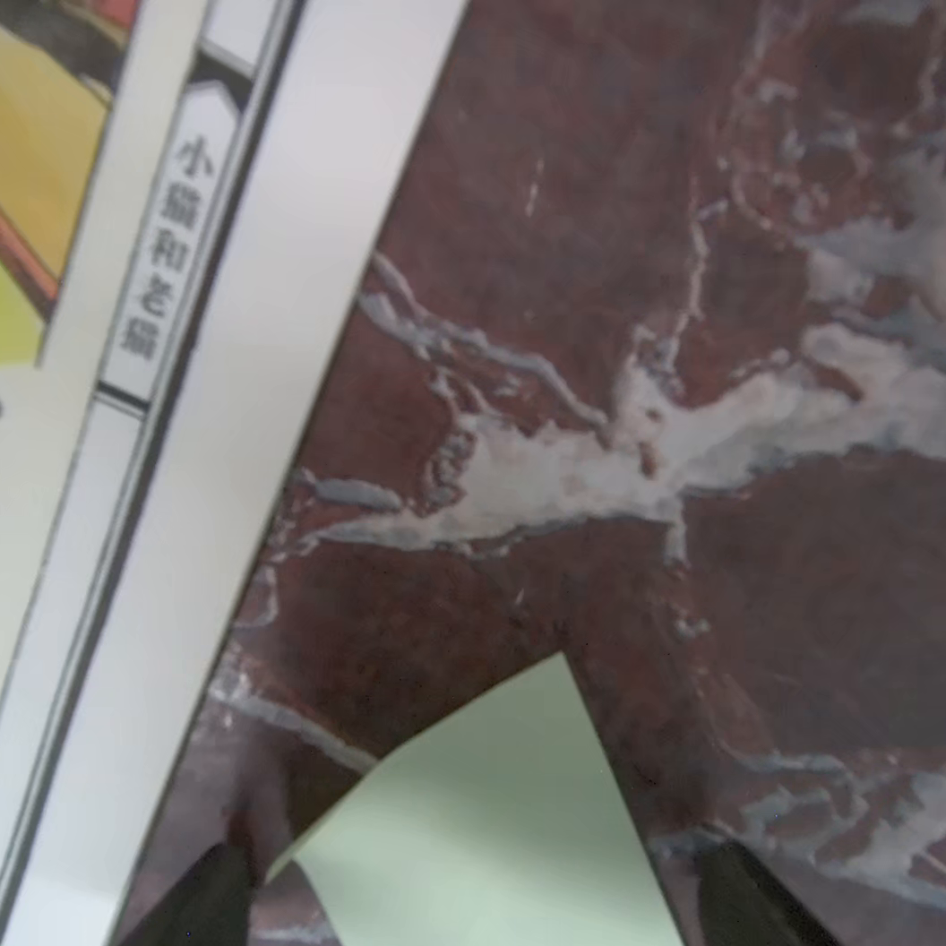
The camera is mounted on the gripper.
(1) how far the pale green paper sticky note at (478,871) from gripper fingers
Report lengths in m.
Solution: 0.003 m
